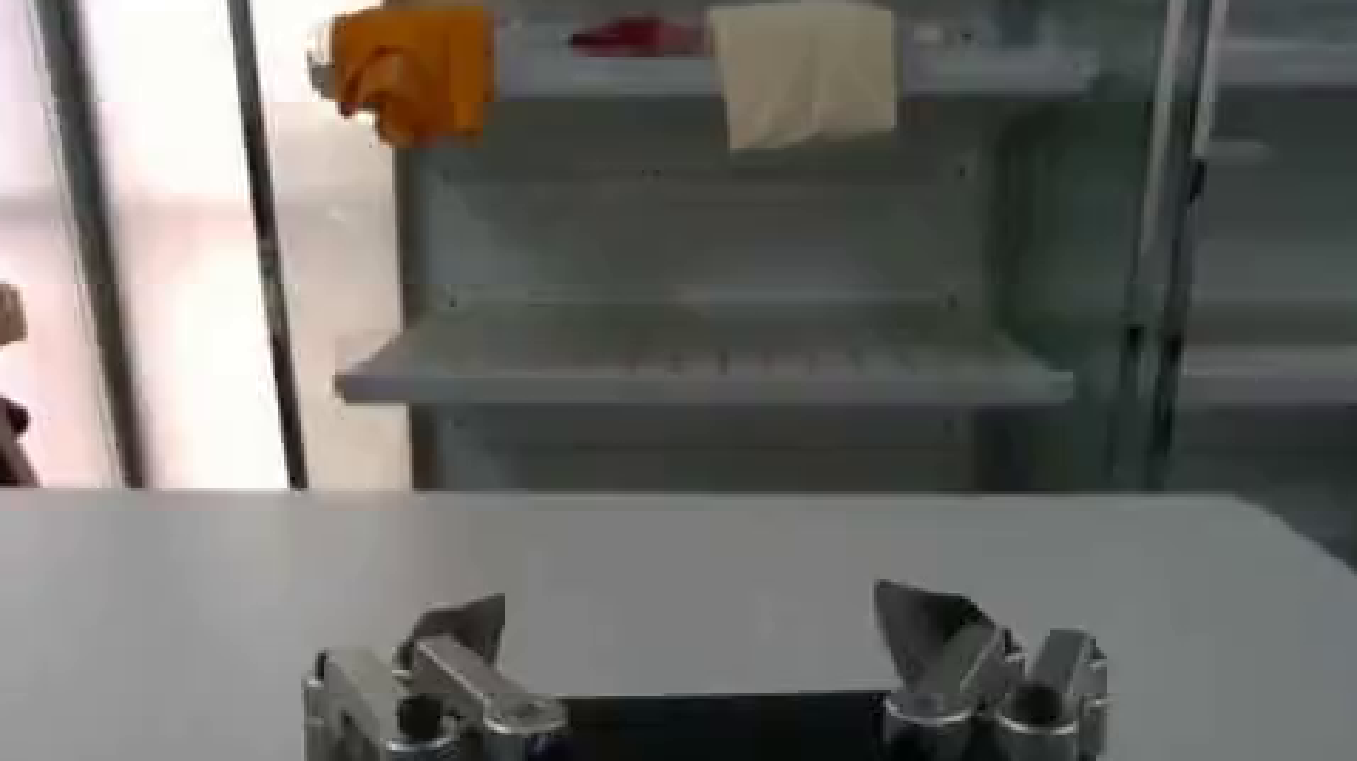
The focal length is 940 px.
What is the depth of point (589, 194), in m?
1.47
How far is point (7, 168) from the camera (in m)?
1.76
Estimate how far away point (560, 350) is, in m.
1.26
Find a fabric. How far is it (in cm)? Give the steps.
Pixel: (807, 49)
Edges: (722, 79), (895, 62)
Span in the image = √((895 - 722)² + (79 - 62)²) = 174 px
True span ≈ 19.2 cm
Depth = focal length · true span / span in the image = 940 · 19.2 / 174 = 103.7 cm
